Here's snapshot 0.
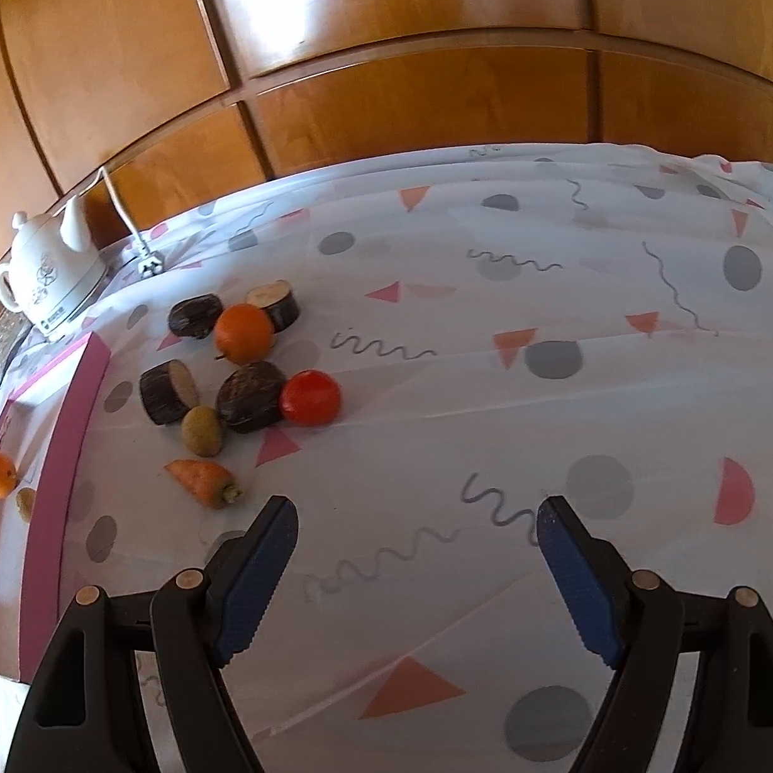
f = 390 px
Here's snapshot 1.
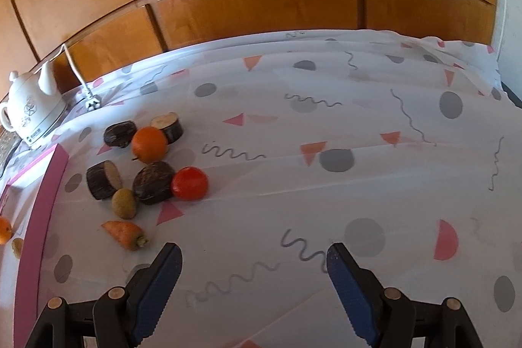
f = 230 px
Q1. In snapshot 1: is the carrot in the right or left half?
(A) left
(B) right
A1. (A) left

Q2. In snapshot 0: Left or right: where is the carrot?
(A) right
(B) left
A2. (B) left

